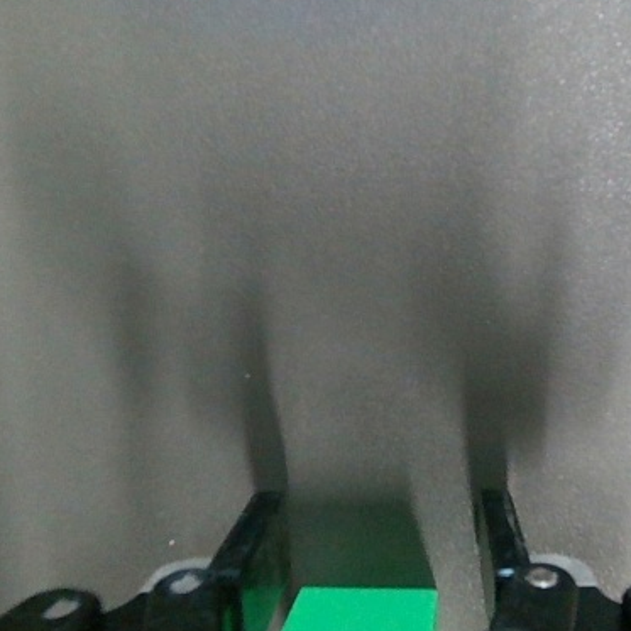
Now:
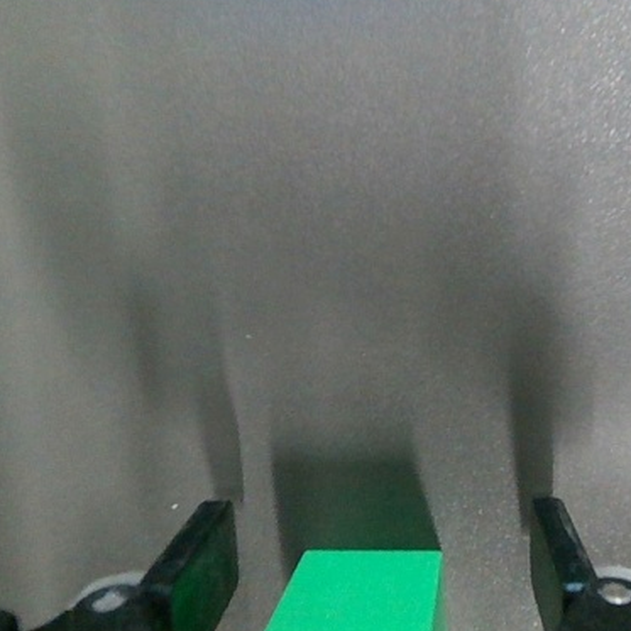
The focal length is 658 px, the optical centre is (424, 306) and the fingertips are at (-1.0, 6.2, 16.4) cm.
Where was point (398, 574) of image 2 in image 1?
[394, 613]
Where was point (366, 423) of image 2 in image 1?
[363, 462]
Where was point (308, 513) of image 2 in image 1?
[304, 554]
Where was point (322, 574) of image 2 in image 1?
[318, 612]
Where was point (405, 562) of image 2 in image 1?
[401, 601]
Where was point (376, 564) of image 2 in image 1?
[373, 603]
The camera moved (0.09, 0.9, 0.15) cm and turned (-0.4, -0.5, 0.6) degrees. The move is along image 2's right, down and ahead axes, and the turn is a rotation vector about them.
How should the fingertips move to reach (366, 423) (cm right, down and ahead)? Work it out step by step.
Match in image 1: (363, 462)
Lens distortion: small
With the camera's turn undone = (363, 462) rotated by (0.4, 0.5, -0.6) degrees = (370, 458)
Disparity in y = 458 − 423 = 35 px
Pixels from centre = 458 − 306 = 152 px
Depth = (focal length × move down − pixels from centre × move ahead) / disparity = (658 × 0.9 − 152 × 0.15) / 35 = (592.2 − 22.8) / 35 = 569.4 / 35 = 16.3 cm
Right of the camera = (x − centre x) × depth / focal length = (366 − 424) × 16.3 / 658 = -1.4 cm
Down from the camera = (y − centre y) × depth / focal length = (423 − 306) × 16.3 / 658 = 2.9 cm
From the fingertips = (right, down, depth) − fingertips = (-1.4, 2.9, 16.3) − (-1.0, 6.2, 16.4) = (-0.4, -3.3, -0.1) cm
Would closing now pinch that exact spot? no
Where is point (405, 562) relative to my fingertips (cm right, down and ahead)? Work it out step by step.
Match in image 1: (401, 601)
Lens distortion: small
With the camera's turn undone = (401, 601) rotated by (0.4, 0.5, -0.6) degrees = (410, 596)
Disparity in y = 596 − 562 = 34 px
Pixels from centre = 596 − 306 = 290 px
Depth = (focal length × move down − pixels from centre × move ahead) / disparity = (658 × 0.9 − 290 × 0.15) / 34 = (592.2 − 43.5) / 34 = 548.7 / 34 = 16.1 cm
Right of the camera = (x − centre x) × depth / focal length = (405 − 424) × 16.1 / 658 = -0.5 cm
Down from the camera = (y − centre y) × depth / focal length = (562 − 306) × 16.1 / 658 = 6.3 cm
From the fingertips = (right, down, depth) − fingertips = (-0.5, 6.3, 16.1) − (-1.0, 6.2, 16.4) = (0.5, 0.1, -0.3) cm
Would closing now pinch that exact spot? yes
